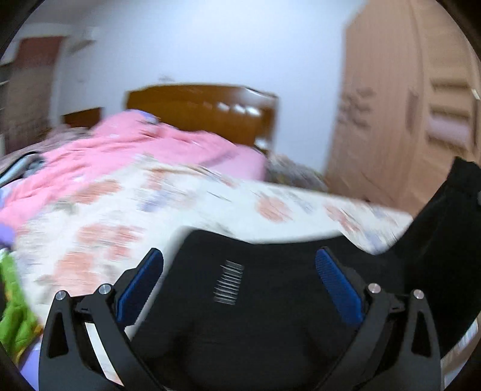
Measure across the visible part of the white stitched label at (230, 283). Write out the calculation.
Actual size: about 3.0 cm
Endpoints: (216, 280), (240, 285)
Size in pixels = sqrt((240 - 216)^2 + (285 - 280)^2) = 25 px
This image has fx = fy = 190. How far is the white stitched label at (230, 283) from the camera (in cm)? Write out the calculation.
Distance = focal length * actual size / size in pixels = 190 * 3.0 / 25 = 22.8 cm
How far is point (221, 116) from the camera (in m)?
1.632
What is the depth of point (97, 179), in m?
0.386
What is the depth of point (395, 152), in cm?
65.2
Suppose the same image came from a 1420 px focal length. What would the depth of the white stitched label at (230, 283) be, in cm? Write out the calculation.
Distance = focal length * actual size / size in pixels = 1420 * 3.0 / 25 = 170.4 cm
